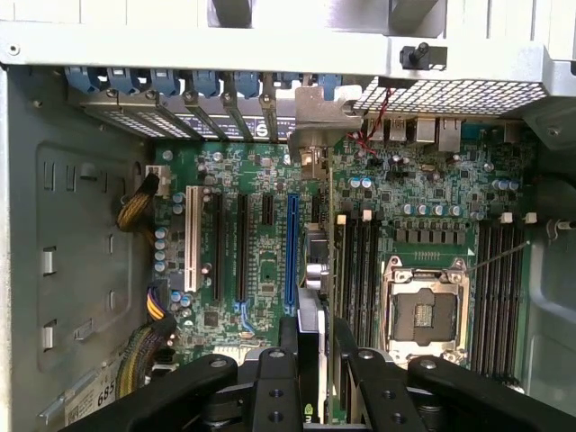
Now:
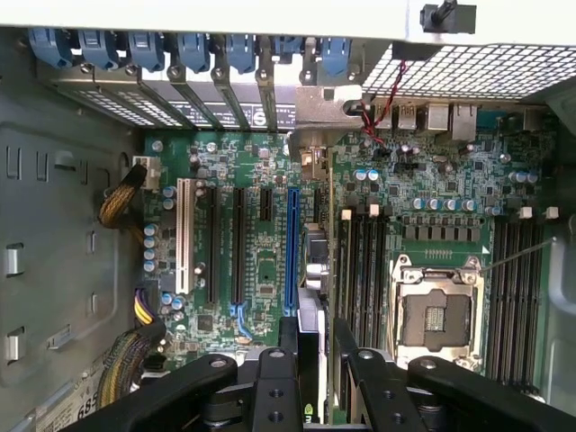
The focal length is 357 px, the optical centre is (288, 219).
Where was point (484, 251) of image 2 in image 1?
[470, 253]
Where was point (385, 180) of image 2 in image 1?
[378, 187]
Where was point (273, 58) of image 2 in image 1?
[275, 84]
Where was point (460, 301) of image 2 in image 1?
[447, 300]
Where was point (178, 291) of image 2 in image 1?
[187, 289]
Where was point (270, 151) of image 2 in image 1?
[271, 160]
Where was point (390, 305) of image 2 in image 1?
[382, 303]
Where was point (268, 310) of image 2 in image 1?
[269, 308]
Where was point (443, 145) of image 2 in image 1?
[431, 155]
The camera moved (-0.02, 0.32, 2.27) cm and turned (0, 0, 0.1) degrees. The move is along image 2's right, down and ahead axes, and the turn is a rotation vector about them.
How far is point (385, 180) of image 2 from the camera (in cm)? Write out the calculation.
In image 1: (378, 187)
Lens distortion: small
With the camera's turn undone = (378, 187) rotated by (0, 0, -0.1) degrees = (378, 187)
Parallax in x = 378 - 385 = -7 px, too small to triangulate
Depth by eye ≈ 27.3 cm
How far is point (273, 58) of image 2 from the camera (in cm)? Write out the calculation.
In image 1: (275, 84)
Lens distortion: small
With the camera's turn undone = (275, 84) rotated by (0, 0, -0.1) degrees = (275, 84)
Parallax in y = 84 - 58 = 26 px
Pixels from centre = 84 - 219 = -135 px
Depth = (focal length · move down - pixels from centre · move ahead) / parallax = (357 · 0.32 - (-135) · 2.27) / 26 = (114.24 - (-306.45)) / 26 = 420.69 / 26 = 16.2 cm
